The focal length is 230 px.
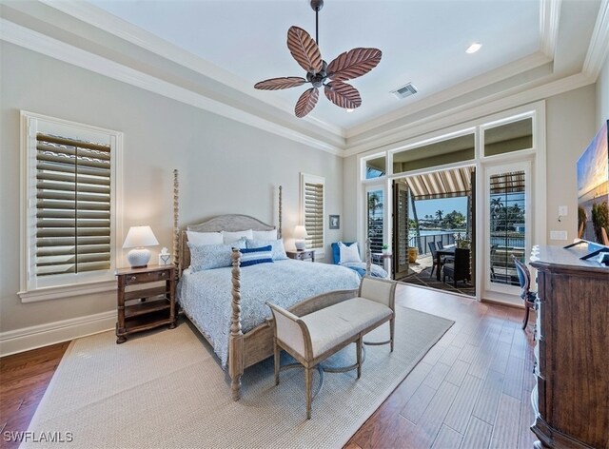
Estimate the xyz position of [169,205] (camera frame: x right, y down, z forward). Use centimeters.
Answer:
(-199, -27, 334)

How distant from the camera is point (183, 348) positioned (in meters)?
2.45

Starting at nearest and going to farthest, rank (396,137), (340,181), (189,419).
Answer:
(189,419) → (396,137) → (340,181)

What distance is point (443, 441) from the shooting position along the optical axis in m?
1.41

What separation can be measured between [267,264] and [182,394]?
5.56ft

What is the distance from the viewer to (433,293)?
4367 mm

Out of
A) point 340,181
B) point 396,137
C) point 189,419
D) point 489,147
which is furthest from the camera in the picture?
point 340,181

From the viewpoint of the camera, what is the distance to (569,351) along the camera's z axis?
46.3 inches

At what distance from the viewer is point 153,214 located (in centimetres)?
321

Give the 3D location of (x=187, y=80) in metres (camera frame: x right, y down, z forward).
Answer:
(-1.63, -2.02, 3.17)

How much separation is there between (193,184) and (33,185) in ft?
5.37

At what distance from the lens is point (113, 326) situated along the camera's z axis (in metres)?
2.89

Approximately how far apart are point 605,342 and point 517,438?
853mm

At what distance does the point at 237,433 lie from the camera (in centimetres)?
146

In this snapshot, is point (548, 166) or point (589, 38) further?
point (548, 166)

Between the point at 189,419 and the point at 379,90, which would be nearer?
the point at 189,419

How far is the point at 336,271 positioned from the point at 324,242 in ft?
8.87

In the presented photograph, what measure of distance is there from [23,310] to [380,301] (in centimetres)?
380

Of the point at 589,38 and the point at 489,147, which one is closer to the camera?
the point at 589,38

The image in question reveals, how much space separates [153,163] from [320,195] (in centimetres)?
342

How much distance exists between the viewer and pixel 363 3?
7.64 ft

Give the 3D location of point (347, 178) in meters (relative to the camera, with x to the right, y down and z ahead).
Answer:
(1.15, -1.23, 6.03)

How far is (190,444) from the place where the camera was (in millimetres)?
1387
